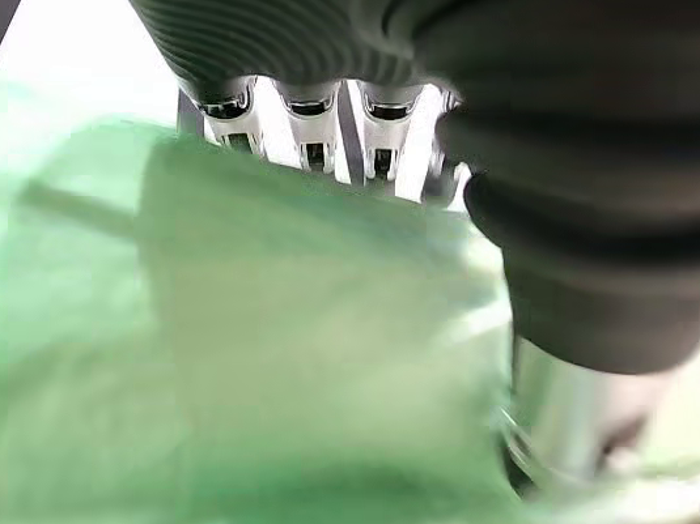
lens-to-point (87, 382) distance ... 0.12 meters.
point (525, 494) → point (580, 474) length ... 0.02 meters.
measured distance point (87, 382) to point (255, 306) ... 0.05 meters.
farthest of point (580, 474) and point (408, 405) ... Point (408, 405).
